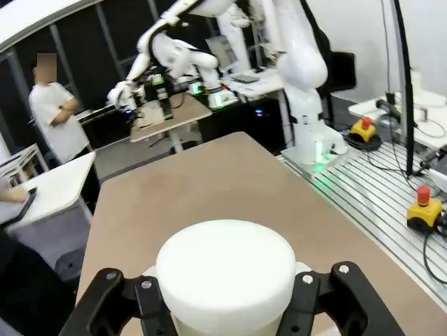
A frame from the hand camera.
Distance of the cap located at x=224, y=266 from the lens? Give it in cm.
It's 9.5 centimetres away.
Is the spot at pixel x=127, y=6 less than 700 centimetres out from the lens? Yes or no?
Yes.
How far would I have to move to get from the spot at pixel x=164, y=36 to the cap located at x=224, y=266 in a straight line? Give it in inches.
I'd say 33.6 inches.
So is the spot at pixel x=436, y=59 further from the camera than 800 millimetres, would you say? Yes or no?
Yes.
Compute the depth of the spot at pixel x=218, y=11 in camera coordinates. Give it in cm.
That's 76.1 centimetres.
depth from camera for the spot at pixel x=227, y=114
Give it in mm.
The spot at pixel x=227, y=114 sits about 2365 millimetres away.
